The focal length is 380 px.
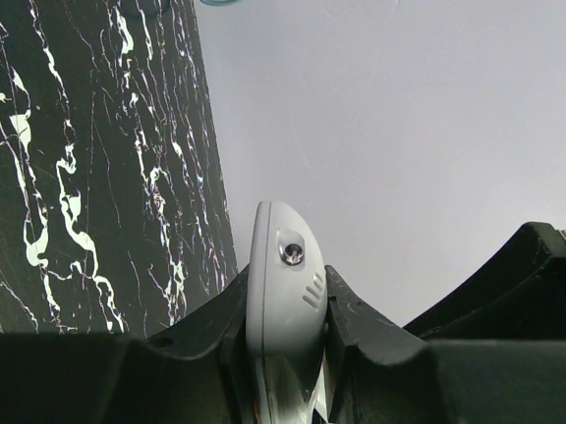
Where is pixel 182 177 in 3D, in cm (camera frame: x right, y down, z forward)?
(-12.6, -4.4, 48.7)

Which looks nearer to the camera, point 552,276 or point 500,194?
point 552,276

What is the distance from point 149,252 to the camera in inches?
14.96

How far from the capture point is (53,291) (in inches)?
9.75

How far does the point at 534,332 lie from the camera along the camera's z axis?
152mm

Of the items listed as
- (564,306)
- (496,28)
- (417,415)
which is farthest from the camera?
(496,28)

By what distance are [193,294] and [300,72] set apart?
0.425 m

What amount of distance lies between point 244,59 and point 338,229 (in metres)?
0.351

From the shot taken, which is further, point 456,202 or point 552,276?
point 456,202

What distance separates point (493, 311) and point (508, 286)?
12mm

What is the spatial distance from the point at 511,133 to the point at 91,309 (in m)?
0.694

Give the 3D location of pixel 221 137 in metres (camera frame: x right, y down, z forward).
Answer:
(-0.108, -0.131, 0.686)

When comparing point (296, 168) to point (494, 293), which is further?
point (296, 168)

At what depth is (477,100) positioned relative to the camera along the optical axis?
65.7 centimetres

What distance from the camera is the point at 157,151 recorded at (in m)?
0.425

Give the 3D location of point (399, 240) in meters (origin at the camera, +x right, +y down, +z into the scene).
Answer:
(0.222, 0.056, 0.723)

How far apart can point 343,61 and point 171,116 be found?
1.116ft

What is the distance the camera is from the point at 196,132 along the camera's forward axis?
556 millimetres

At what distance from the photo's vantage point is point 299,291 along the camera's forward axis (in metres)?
0.087

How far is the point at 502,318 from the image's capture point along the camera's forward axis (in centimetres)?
15.5

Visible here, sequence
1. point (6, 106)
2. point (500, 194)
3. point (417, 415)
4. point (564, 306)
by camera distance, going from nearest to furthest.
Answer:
point (417, 415) < point (564, 306) < point (6, 106) < point (500, 194)

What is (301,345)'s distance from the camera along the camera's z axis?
8.6cm

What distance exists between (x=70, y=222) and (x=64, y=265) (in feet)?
0.102
